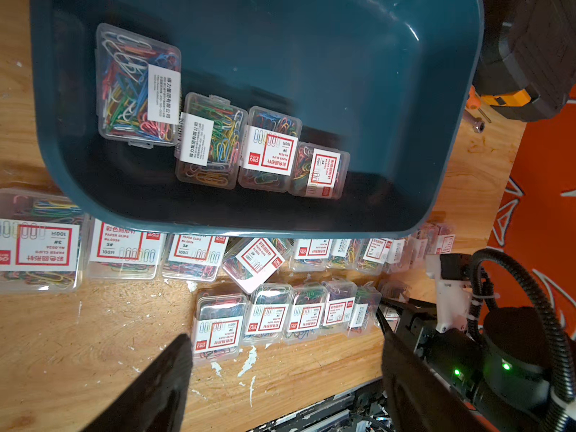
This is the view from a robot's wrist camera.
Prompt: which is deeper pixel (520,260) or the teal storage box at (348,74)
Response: pixel (520,260)

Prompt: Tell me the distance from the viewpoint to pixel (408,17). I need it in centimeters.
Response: 27

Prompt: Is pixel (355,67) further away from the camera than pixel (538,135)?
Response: No

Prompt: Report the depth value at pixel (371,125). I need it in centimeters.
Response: 30

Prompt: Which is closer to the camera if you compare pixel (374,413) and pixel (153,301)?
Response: pixel (153,301)

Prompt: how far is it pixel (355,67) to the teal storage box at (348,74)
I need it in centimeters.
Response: 1

